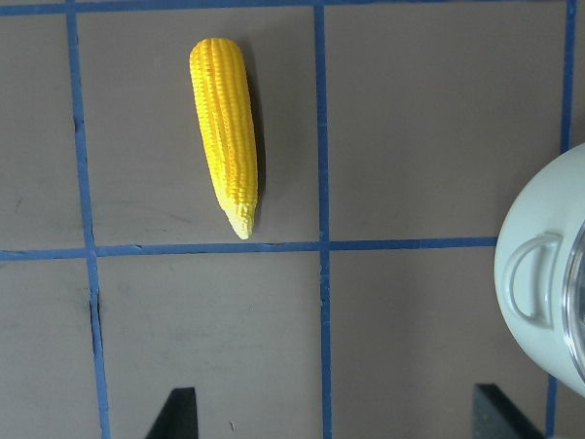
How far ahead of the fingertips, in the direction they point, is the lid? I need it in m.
0.170 m
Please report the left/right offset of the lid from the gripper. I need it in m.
right by 0.196 m
